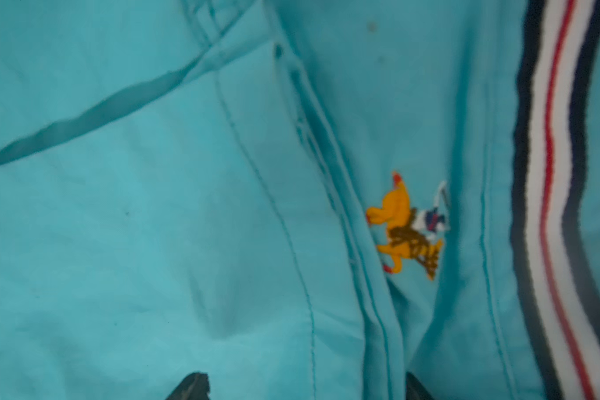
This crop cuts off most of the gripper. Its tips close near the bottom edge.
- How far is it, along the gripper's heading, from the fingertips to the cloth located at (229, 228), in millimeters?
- 17 millimeters
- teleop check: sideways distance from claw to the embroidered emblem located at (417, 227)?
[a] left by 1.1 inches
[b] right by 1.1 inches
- [b] right by 1.1 inches
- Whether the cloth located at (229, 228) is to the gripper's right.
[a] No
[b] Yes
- [a] No
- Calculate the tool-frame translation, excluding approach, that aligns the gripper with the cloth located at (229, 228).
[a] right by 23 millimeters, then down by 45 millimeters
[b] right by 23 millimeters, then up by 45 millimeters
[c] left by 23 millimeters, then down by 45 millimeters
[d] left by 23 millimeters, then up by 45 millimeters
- [d] left by 23 millimeters, then up by 45 millimeters
